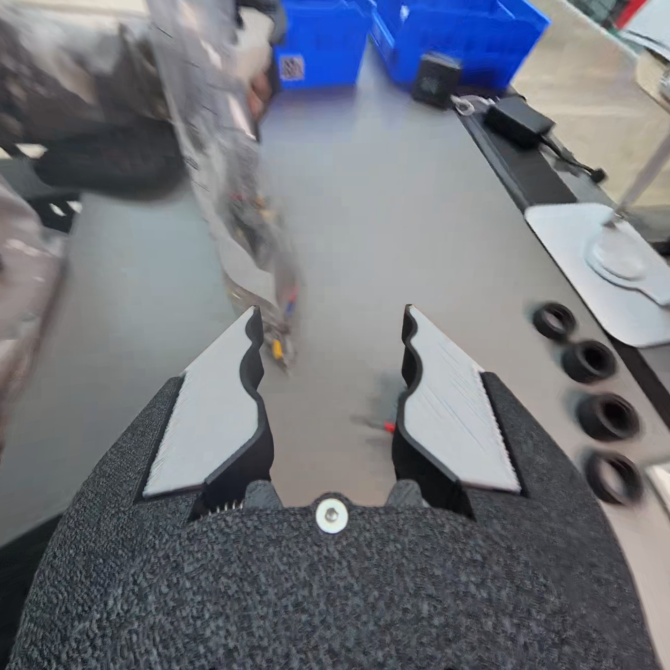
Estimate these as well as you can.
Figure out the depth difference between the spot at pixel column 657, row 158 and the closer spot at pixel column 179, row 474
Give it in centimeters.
The gap is 26.1 cm.
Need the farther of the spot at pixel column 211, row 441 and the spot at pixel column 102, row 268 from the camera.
The spot at pixel column 102, row 268, by depth.
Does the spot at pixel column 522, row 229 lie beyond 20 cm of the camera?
Yep.
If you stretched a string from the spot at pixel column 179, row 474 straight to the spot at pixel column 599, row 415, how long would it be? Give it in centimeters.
~33.4 cm
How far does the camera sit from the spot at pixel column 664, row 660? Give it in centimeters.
Looks like 19.4 cm.
